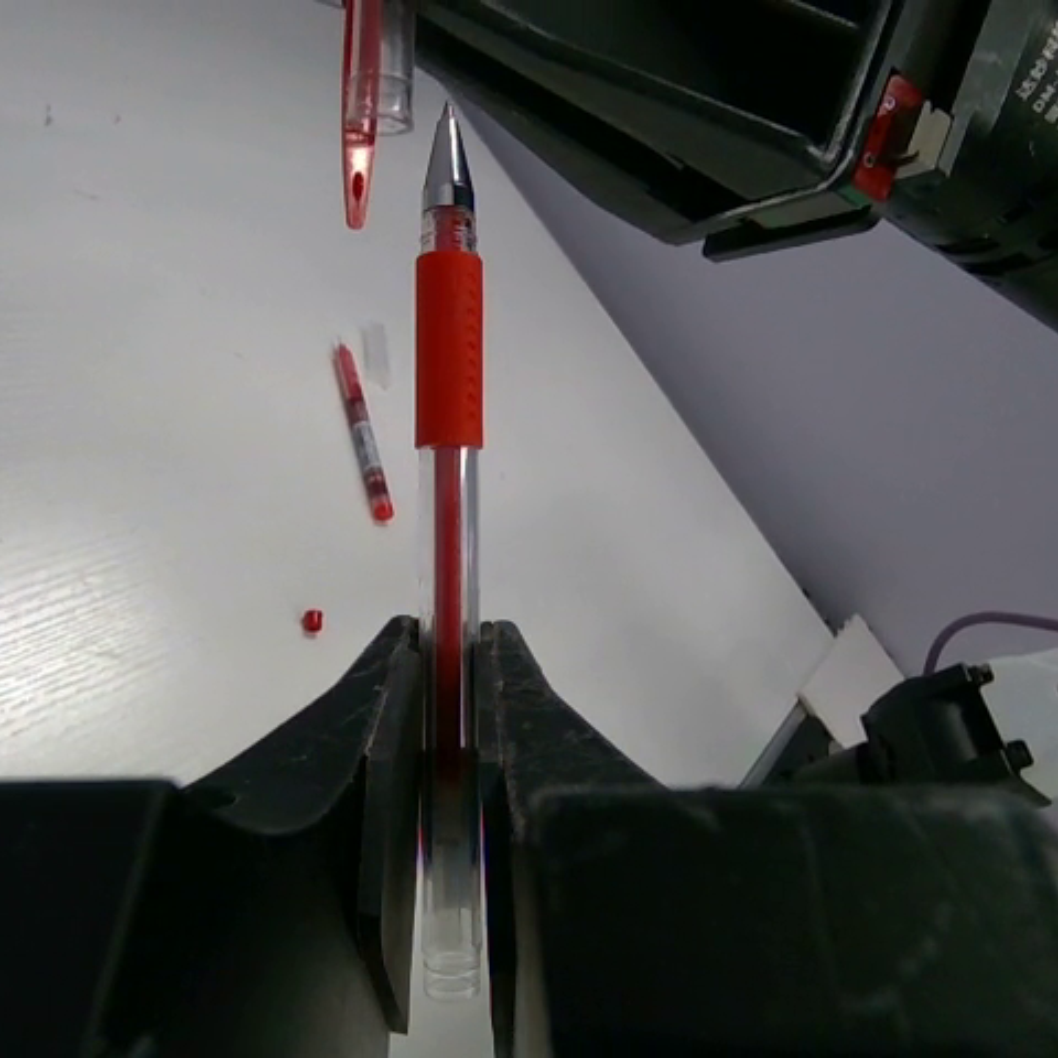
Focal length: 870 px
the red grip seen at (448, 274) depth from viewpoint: 13 cm.
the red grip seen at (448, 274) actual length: 3 cm.
